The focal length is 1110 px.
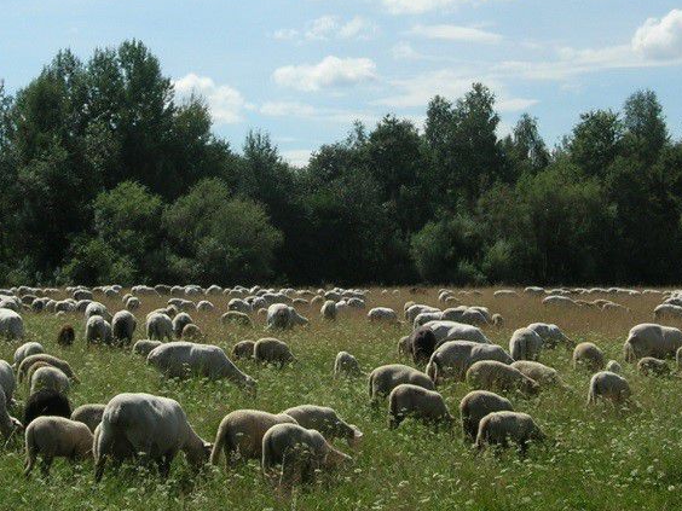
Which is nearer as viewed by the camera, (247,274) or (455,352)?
(455,352)

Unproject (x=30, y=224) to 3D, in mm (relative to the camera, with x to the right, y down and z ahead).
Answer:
(-21636, -2252, 77802)

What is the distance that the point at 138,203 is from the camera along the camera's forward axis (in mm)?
71528

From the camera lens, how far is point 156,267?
2656 inches

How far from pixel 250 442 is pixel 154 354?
7.17 metres

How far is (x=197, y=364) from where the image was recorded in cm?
2011

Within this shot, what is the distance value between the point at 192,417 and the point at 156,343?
8.39 m

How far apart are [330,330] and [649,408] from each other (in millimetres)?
14988

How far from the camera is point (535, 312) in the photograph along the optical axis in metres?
38.2

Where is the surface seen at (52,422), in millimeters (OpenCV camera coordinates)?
(-3555, 2031, 14040)

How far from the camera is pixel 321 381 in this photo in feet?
67.8

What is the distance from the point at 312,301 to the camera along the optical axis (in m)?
46.4

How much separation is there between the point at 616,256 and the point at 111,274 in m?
34.2

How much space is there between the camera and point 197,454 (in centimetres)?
1394

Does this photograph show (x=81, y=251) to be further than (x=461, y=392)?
Yes

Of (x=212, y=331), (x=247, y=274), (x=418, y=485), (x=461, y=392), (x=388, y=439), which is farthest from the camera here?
(x=247, y=274)

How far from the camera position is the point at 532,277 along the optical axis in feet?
250

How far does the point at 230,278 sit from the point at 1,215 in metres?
21.0

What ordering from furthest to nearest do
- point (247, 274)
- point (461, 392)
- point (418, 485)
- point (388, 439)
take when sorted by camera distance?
1. point (247, 274)
2. point (461, 392)
3. point (388, 439)
4. point (418, 485)

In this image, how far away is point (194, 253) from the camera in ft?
224

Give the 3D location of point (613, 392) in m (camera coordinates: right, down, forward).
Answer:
(4.30, 2.13, 17.86)

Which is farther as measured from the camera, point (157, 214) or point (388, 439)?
point (157, 214)

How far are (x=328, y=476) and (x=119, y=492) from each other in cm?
233
